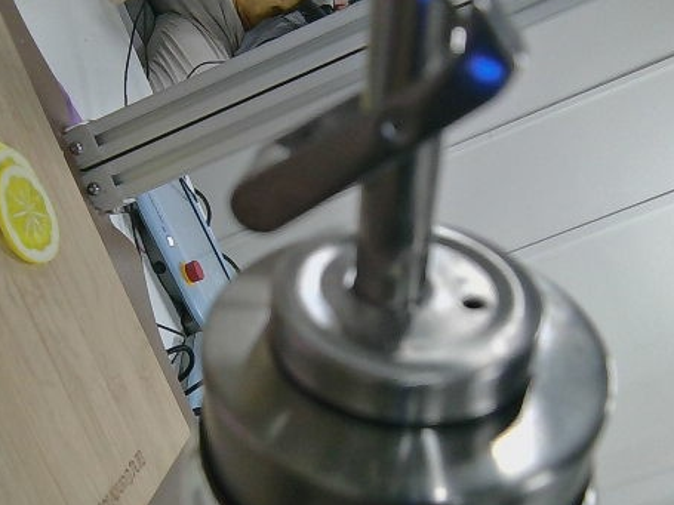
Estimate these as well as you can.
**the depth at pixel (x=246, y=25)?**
162.2 centimeters

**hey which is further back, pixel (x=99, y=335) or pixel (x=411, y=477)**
Pixel (x=99, y=335)

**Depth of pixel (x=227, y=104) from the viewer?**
50.9 centimeters

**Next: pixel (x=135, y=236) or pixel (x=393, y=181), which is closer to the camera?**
Pixel (x=393, y=181)

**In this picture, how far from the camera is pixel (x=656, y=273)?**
243.0 centimeters

